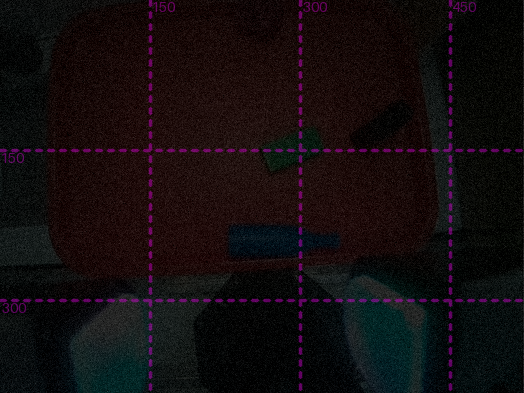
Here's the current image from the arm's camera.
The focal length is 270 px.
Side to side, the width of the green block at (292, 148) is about 3 cm.
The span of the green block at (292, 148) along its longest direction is 6 cm.
